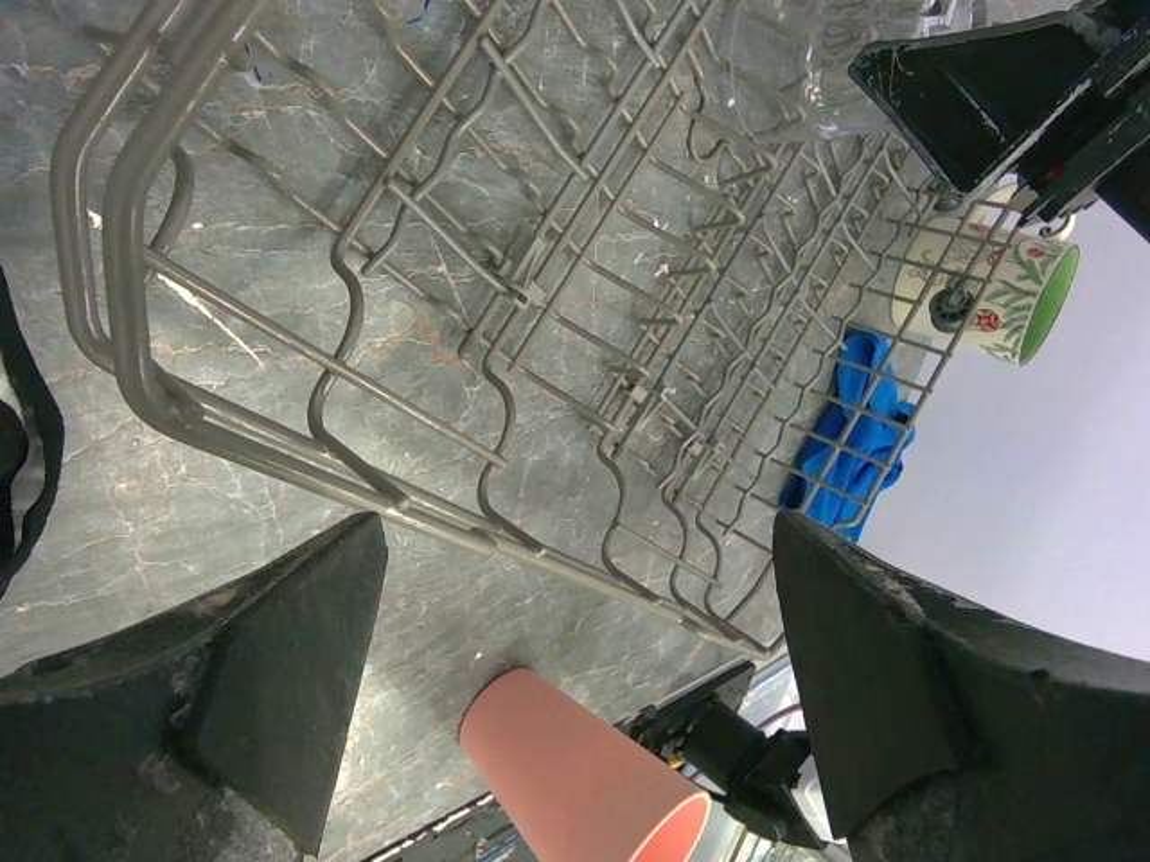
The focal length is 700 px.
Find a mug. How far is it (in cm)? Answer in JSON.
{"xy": [999, 304], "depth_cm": 55.0}
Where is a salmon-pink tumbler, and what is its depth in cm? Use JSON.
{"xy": [588, 798], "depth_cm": 34.3}
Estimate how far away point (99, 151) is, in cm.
18.2
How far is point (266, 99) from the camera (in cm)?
20.5
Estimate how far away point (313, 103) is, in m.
0.214
